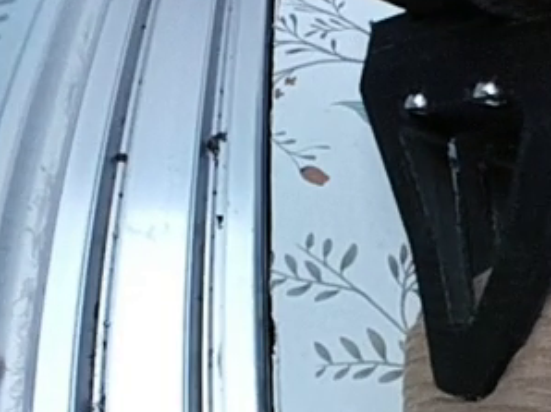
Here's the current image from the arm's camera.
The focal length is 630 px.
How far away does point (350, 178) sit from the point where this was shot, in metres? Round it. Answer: 0.18
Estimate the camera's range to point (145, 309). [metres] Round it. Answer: 0.16
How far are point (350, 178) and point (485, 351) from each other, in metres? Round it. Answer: 0.08
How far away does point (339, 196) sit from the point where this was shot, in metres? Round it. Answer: 0.18
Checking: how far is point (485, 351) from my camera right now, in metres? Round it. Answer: 0.12
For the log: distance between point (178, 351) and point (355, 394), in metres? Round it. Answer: 0.05
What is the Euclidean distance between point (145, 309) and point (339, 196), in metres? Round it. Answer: 0.06
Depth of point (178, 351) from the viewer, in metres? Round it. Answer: 0.15
